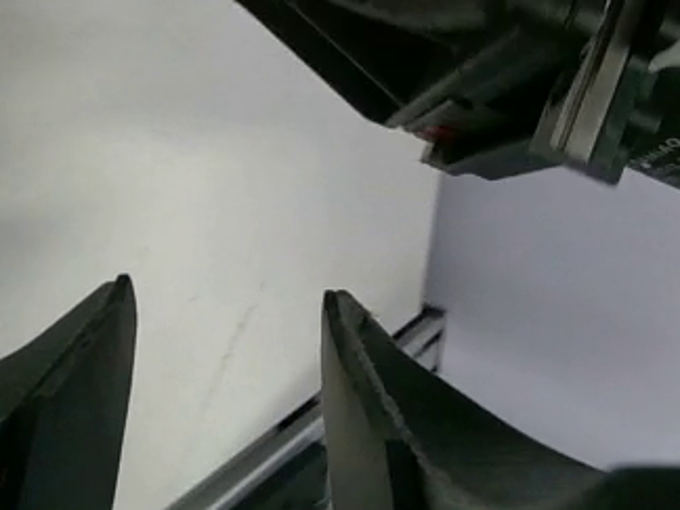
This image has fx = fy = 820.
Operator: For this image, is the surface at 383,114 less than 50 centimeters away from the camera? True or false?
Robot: true
